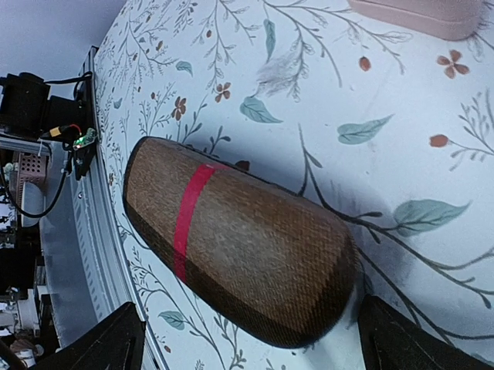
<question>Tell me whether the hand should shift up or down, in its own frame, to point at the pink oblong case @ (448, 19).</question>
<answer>Up</answer>
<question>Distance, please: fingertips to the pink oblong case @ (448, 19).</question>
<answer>142 mm</answer>
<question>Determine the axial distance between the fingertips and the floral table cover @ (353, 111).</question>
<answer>50 mm</answer>
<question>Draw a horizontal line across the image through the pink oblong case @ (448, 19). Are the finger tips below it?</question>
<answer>Yes</answer>
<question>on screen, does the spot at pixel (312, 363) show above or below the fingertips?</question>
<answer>Below</answer>
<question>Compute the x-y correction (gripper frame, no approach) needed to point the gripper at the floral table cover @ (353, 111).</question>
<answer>Right by 46 mm and up by 70 mm</answer>
